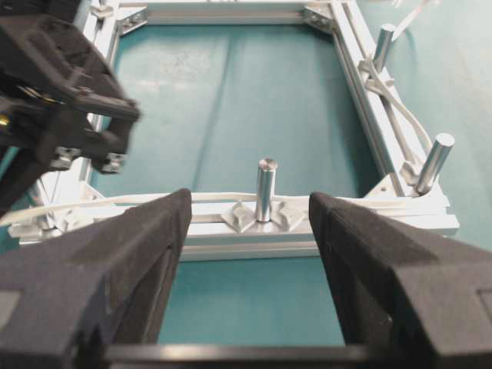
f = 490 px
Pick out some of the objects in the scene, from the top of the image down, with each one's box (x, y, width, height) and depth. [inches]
1. aluminum frame: [18, 0, 441, 261]; 15.8 in
2. silver metal peg: [374, 24, 22, 49]; 16.8 in
3. white cable: [361, 54, 71, 101]; 17.7 in
4. silver metal peg: [416, 133, 39, 61]; 12.5 in
5. silver metal peg: [255, 158, 23, 64]; 11.9 in

